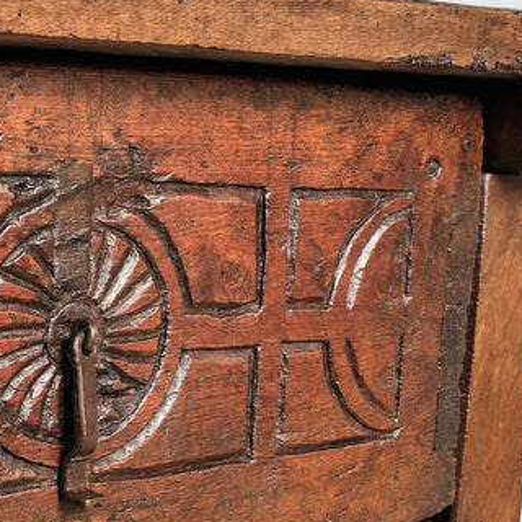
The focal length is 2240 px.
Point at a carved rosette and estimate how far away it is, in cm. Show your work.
Pixel: (53, 310)
Edges: (20, 457), (115, 206)
Apparent span = sqrt((115 - 20)^2 + (457 - 206)^2) = 268 px
Real span ≈ 13.0 cm
Depth = focal length * real span / apparent span = 2240 * 13.0 / 268 = 108.7 cm
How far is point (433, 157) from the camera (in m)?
1.21
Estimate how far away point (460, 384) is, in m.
1.25
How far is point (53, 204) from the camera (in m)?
1.07
